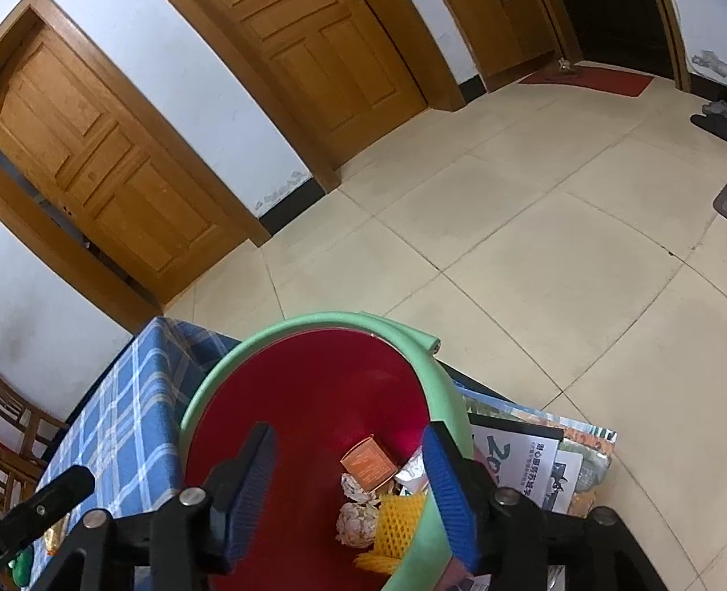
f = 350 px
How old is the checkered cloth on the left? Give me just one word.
Unknown

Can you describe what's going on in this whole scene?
A gripper with two dark fingers is held over a round bin with a green rim and a red inside, which has some crumpled waste and packaging at the bottom. Around it are a blue checkered cloth, some printed papers and a pale tiled floor. Brown wooden doors line the white wall in the background.

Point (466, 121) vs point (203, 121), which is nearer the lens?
point (203, 121)

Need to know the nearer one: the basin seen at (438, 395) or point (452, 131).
the basin seen at (438, 395)

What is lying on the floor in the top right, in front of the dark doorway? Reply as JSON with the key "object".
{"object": "red doormat"}

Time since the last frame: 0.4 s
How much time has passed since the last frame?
0.4 seconds

